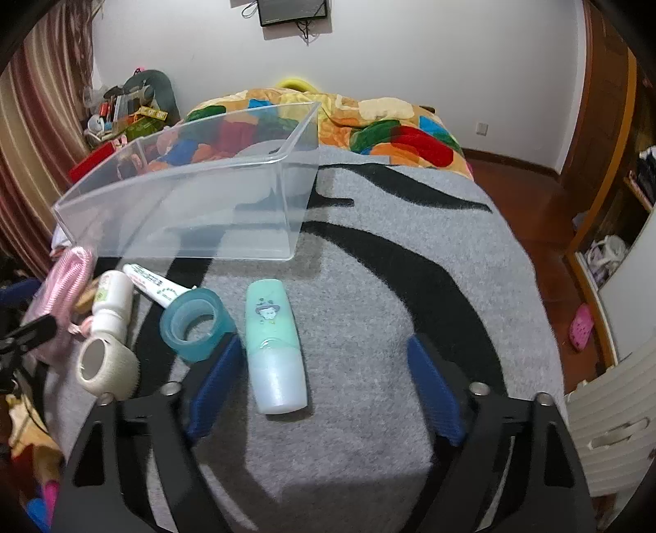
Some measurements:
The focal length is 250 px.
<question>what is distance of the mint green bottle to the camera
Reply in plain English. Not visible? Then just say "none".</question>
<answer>0.108 metres or so.</answer>
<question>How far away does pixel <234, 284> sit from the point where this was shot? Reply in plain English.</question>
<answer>Depth: 0.152 metres.</answer>
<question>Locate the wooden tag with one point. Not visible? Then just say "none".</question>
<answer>none</answer>
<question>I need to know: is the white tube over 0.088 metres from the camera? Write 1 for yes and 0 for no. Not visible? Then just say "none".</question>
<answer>1</answer>
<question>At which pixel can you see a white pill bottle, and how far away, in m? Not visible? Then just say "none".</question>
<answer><110, 308>, 0.115 metres</answer>
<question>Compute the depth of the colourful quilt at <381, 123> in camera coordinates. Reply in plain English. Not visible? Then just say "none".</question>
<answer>It's about 0.590 metres away.</answer>
